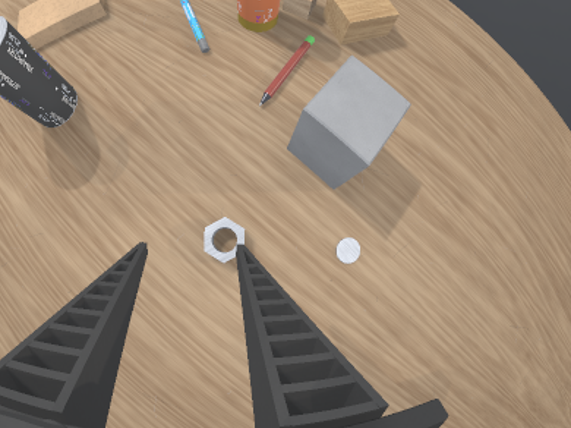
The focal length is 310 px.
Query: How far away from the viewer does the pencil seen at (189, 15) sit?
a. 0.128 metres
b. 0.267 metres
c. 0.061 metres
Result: b. 0.267 metres
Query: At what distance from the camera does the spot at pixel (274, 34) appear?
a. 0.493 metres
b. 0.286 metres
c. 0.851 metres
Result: b. 0.286 metres
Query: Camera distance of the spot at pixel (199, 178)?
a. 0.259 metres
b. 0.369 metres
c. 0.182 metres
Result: a. 0.259 metres
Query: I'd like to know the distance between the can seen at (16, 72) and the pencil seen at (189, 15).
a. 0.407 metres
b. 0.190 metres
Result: b. 0.190 metres
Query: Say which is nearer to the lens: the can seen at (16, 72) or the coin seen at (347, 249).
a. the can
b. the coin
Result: a. the can
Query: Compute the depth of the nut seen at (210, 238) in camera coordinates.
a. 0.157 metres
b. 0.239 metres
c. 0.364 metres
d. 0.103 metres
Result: b. 0.239 metres
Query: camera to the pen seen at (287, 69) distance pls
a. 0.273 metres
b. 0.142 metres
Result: a. 0.273 metres
